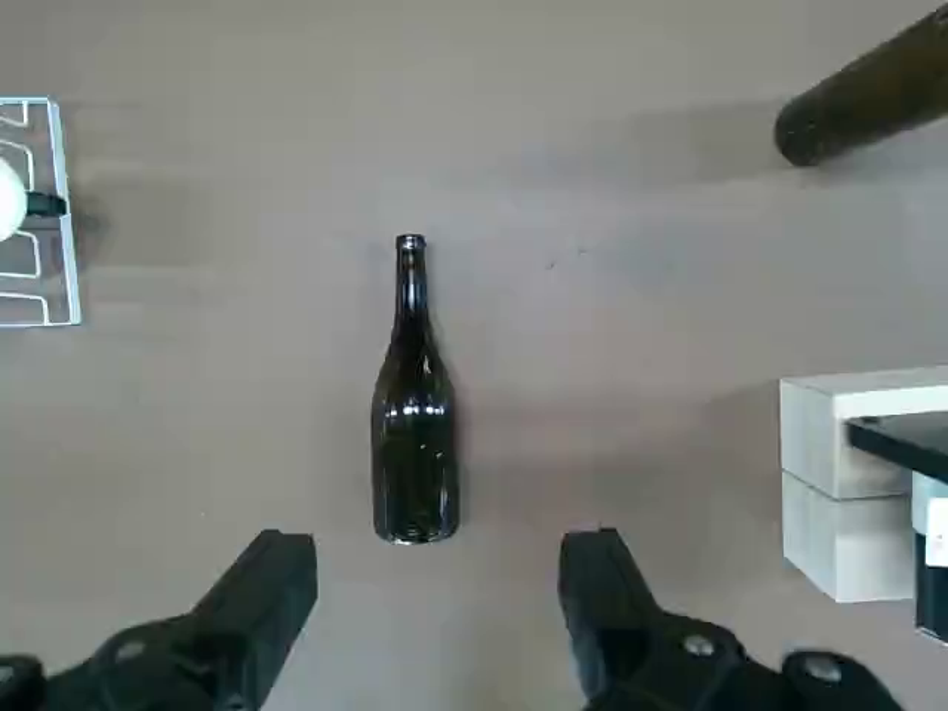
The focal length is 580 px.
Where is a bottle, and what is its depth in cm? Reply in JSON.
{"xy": [415, 422], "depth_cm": 53.9}
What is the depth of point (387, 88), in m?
0.57
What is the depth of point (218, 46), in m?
0.57
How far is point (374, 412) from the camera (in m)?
0.56
